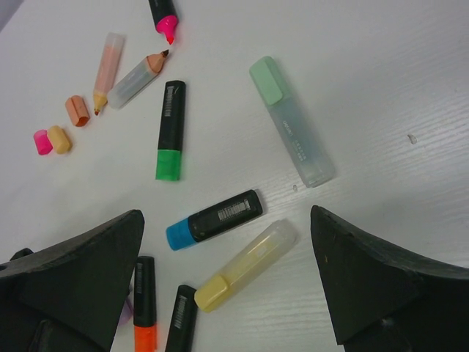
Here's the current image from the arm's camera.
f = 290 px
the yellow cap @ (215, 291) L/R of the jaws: left
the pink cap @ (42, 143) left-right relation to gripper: left
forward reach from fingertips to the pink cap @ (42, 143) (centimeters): 23.7
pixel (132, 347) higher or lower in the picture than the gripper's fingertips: lower
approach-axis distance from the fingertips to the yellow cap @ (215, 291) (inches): 0.3
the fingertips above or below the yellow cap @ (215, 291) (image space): above
